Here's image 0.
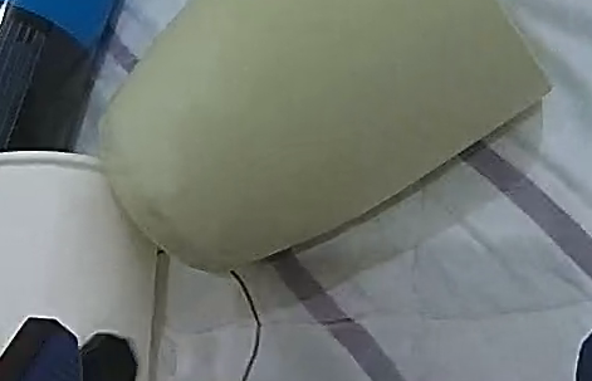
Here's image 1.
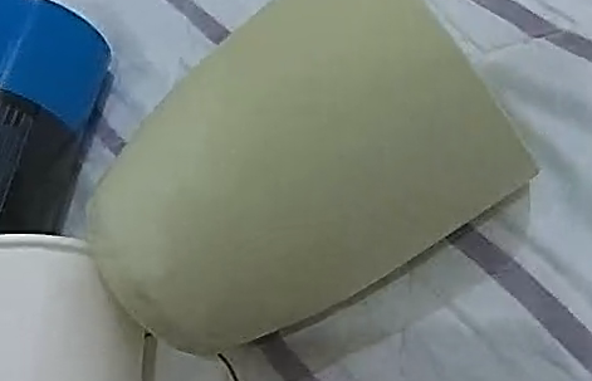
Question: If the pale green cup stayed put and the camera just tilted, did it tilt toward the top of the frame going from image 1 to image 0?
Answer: no

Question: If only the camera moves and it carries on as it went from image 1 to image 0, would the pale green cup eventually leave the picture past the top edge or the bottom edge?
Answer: the top edge

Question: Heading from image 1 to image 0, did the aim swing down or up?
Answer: down

